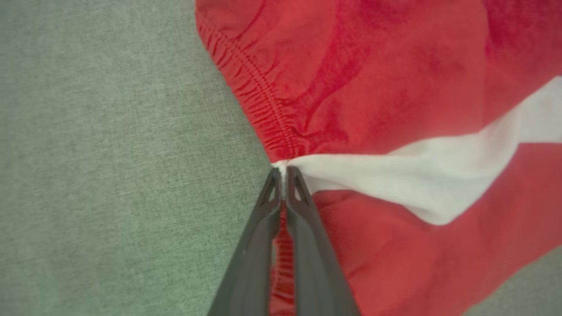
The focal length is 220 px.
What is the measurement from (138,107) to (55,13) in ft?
0.236

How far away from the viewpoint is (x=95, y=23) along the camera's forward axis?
0.106 metres

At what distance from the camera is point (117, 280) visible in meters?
0.101

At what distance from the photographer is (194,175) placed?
0.106 meters

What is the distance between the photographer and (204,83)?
109 millimetres

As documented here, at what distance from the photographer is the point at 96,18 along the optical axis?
106 millimetres

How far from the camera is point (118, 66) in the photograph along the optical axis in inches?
4.15

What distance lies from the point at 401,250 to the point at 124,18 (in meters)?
0.187

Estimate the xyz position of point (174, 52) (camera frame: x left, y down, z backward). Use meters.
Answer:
(0.057, -0.060, -0.109)

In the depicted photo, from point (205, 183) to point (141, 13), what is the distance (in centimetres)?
9.7

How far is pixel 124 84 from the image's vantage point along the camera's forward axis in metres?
0.105

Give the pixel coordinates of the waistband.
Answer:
(259, 101)

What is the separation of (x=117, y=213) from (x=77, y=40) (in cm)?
9.2

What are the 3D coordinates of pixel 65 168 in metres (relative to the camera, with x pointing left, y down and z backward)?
(0.107, 0.000, -0.099)

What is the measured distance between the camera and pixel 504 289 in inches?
5.11
